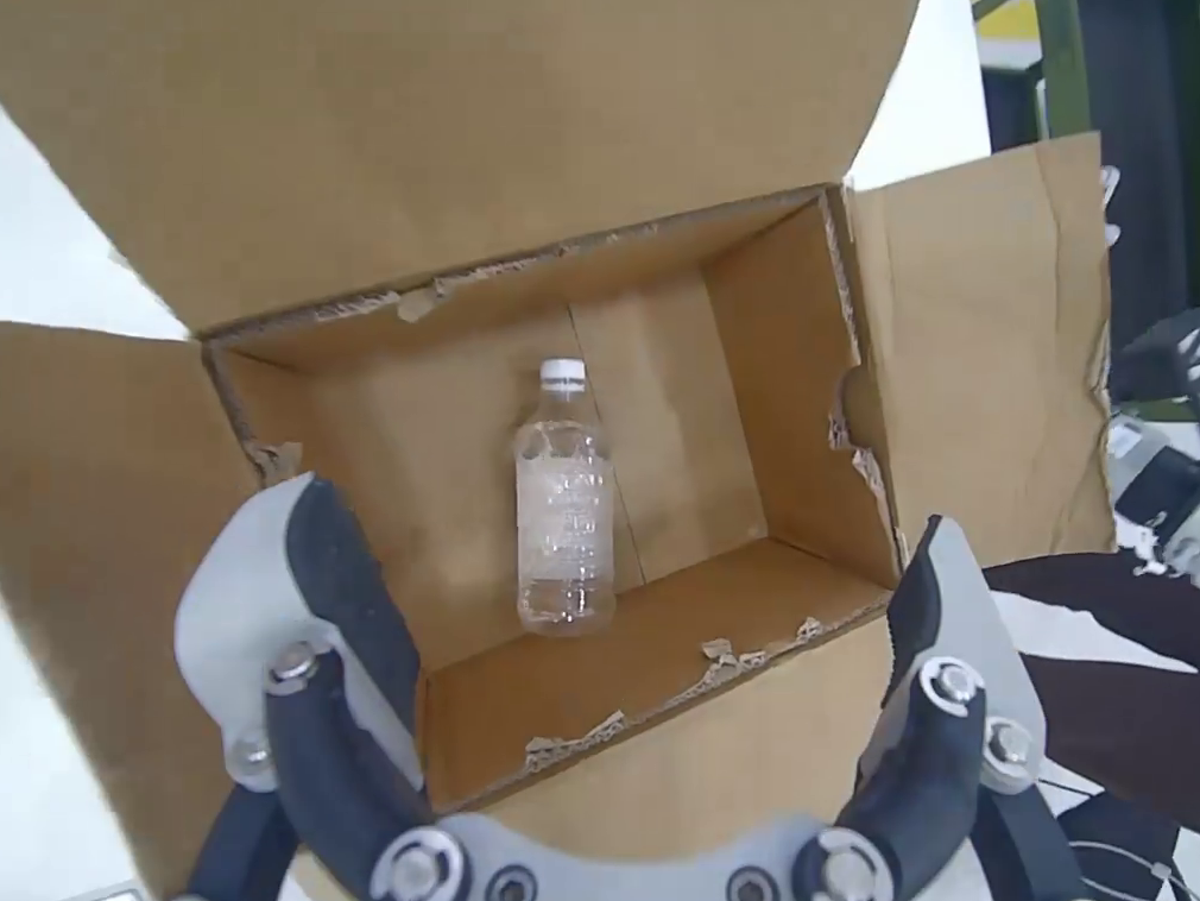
> Between the box at column 406, row 155 and the bottle at column 566, row 486, how far is it? No need to be exact. Say it as you would aloud.
twenty centimetres
> Does the bottle measure less than 9 centimetres from side to side? Reply YES or NO.
YES
